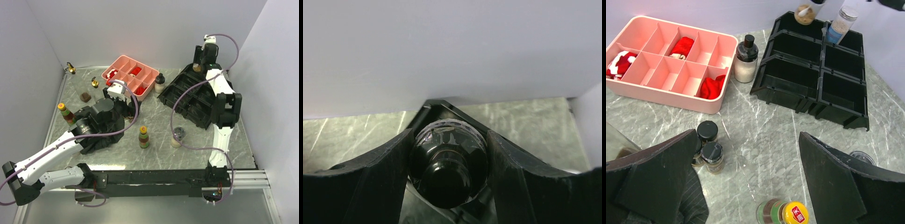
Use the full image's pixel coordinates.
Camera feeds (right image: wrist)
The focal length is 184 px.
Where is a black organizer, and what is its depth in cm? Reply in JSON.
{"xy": [821, 88], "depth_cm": 48.0}
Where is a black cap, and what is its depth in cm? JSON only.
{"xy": [745, 58], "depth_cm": 47.8}
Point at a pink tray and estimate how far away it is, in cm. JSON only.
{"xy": [667, 95], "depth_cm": 42.8}
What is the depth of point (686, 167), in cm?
12.7
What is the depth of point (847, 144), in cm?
50.8
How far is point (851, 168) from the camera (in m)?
0.074
